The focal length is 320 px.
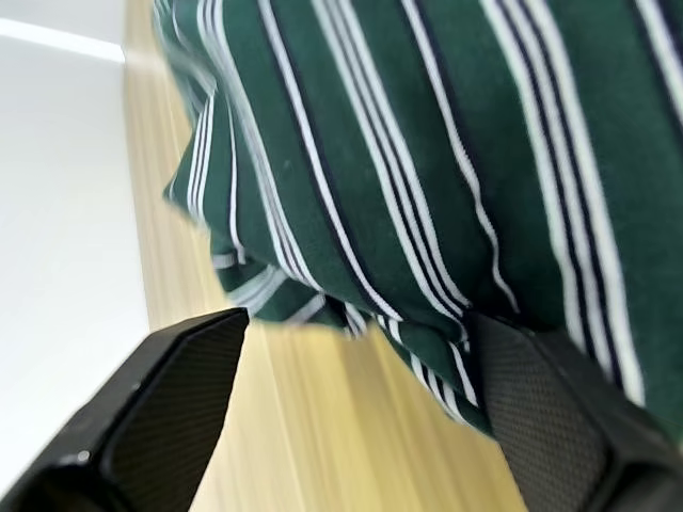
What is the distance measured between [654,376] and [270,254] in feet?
0.348

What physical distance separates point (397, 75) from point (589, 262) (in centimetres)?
6.1

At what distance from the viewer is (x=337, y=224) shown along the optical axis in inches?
3.65

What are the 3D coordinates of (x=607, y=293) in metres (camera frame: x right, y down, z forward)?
(0.053, 0.003, 0.065)

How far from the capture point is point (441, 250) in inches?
3.35

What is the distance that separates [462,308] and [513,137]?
0.045m

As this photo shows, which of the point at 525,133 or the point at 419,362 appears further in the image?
the point at 419,362

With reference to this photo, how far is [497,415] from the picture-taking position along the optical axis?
0.076 metres

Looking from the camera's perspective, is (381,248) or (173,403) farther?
(381,248)

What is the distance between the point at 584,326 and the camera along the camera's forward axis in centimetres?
6.9

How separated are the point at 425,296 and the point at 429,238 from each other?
17 mm

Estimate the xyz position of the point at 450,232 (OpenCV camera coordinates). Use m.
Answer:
(0.027, -0.012, 0.083)

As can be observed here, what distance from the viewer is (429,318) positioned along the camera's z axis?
0.094 m

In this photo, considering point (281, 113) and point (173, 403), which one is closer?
point (173, 403)

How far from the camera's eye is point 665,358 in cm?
6.1

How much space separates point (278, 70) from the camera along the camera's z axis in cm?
9.2

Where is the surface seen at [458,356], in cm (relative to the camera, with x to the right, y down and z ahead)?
(3.1, 2.3, 9.2)

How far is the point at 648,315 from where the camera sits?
6.2 cm

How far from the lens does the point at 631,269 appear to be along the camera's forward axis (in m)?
0.062

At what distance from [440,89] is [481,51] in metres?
0.010

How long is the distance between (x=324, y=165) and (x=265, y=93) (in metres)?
0.029
